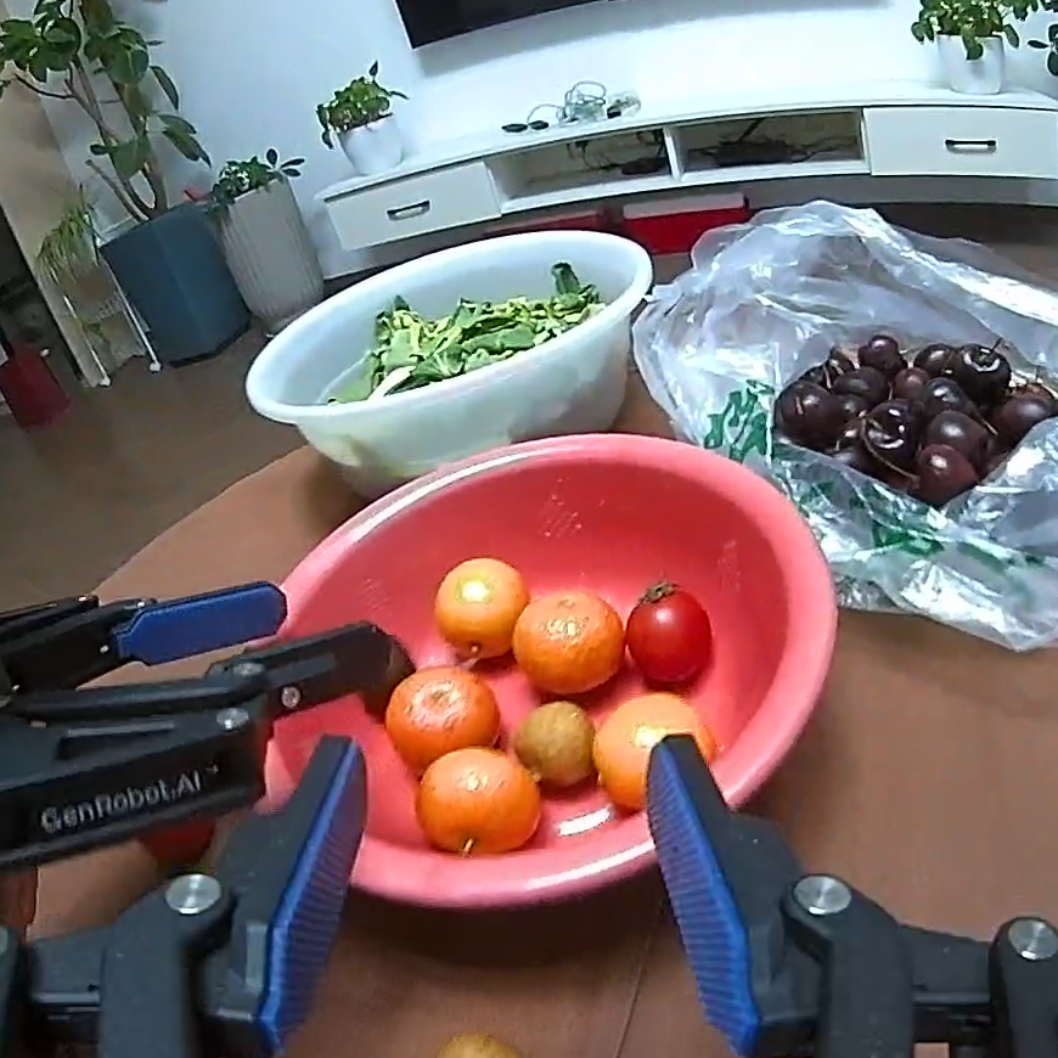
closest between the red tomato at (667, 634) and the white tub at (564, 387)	red tomato
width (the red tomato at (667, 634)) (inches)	1.3
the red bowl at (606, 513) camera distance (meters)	0.299
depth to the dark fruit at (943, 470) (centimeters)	24.9
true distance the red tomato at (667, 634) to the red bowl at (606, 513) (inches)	2.6
